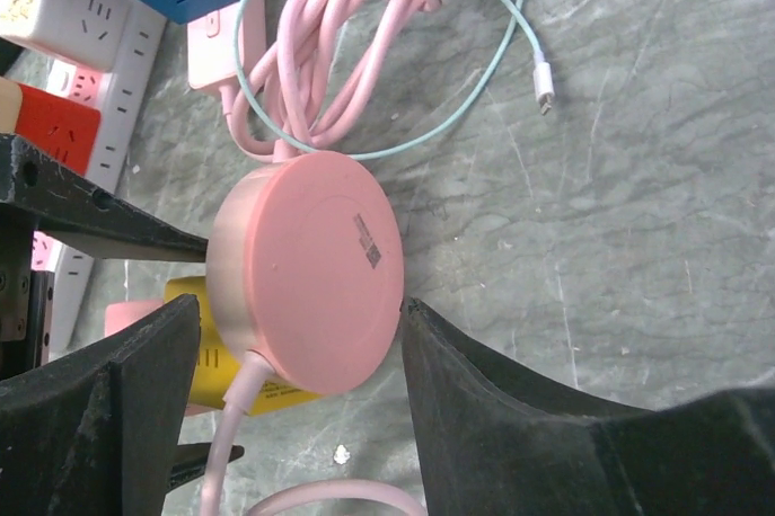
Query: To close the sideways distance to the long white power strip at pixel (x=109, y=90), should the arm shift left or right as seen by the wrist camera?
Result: left
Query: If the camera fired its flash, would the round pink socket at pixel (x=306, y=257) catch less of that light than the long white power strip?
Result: no
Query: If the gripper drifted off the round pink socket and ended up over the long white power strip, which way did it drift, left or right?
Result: left
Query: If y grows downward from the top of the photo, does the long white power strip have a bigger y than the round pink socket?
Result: no
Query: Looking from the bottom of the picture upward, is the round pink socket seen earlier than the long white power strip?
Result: yes
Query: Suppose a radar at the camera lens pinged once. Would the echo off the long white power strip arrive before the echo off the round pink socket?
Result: no
